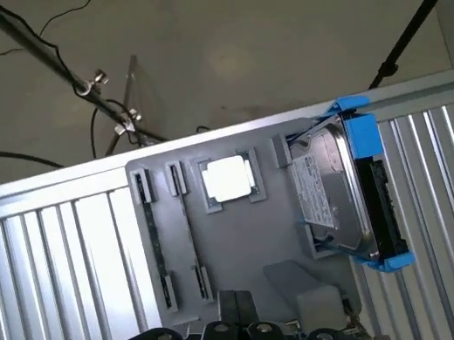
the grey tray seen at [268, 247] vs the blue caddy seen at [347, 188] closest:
The blue caddy
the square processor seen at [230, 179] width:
5.0 centimetres
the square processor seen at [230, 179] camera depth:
35.2 centimetres
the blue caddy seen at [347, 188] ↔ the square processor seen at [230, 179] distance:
14.2 centimetres
